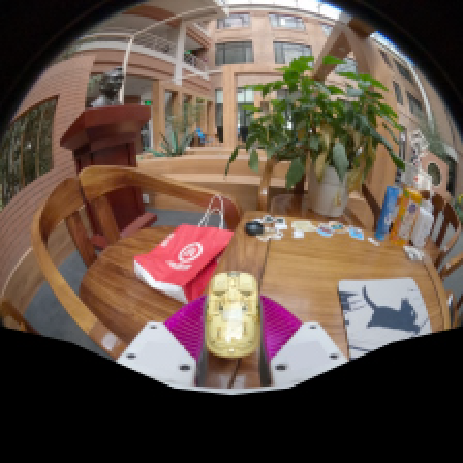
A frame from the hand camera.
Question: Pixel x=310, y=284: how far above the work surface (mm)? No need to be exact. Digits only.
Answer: 0

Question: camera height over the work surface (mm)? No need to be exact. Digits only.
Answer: 227

